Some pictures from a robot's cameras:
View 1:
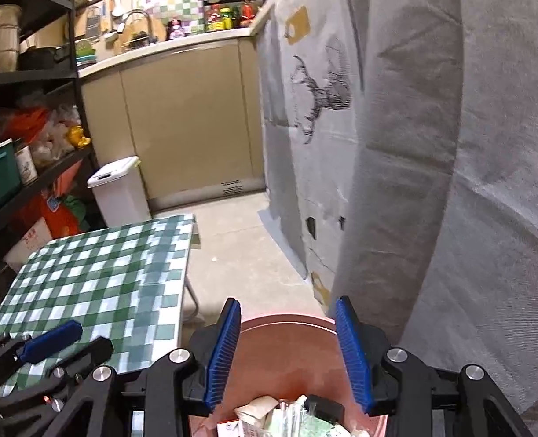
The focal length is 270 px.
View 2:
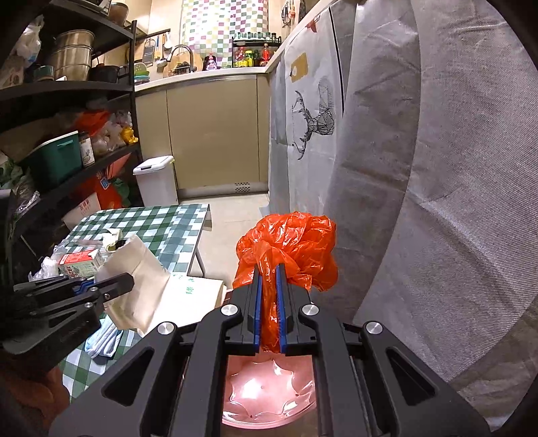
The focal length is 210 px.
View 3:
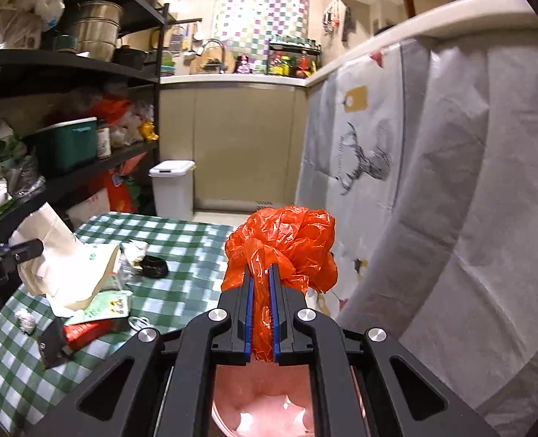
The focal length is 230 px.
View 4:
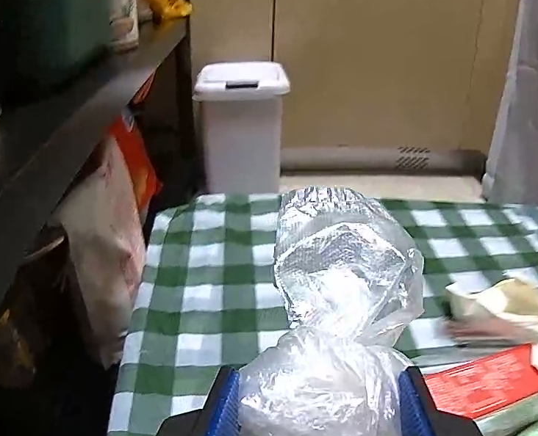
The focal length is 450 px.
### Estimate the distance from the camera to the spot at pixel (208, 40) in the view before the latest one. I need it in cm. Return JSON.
{"answer_cm": 118.4}

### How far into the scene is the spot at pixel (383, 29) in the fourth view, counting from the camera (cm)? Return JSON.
{"answer_cm": 105.8}

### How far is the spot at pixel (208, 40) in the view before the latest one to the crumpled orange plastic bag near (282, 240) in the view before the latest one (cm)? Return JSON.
{"answer_cm": 168.2}

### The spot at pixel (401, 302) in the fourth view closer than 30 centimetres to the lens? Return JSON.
{"answer": true}

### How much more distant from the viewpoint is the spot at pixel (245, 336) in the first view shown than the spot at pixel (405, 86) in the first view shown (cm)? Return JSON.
{"answer_cm": 14.6}

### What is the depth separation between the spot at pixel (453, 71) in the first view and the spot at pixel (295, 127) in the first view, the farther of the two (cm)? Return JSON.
{"answer_cm": 40.9}

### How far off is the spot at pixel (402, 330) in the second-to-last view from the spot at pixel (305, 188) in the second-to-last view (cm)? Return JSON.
{"answer_cm": 78.6}

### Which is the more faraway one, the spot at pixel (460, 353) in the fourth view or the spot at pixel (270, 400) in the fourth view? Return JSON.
{"answer": "spot at pixel (460, 353) in the fourth view"}

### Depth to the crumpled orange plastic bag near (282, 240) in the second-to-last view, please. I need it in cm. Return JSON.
{"answer_cm": 14.4}

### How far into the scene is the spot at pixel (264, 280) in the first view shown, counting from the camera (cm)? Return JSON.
{"answer_cm": 82.6}

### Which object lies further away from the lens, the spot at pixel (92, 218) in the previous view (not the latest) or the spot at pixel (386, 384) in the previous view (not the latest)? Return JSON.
{"answer": "spot at pixel (92, 218) in the previous view (not the latest)"}

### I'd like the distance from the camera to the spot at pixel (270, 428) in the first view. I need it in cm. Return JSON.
{"answer_cm": 34.9}

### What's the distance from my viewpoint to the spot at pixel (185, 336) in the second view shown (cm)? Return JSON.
{"answer_cm": 6.7}

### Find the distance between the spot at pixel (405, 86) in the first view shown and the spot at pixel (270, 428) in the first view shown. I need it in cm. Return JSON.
{"answer_cm": 51.2}

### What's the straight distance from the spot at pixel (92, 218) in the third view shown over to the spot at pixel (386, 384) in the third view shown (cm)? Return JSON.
{"answer_cm": 77.8}

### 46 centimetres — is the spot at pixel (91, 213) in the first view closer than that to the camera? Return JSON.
{"answer": false}

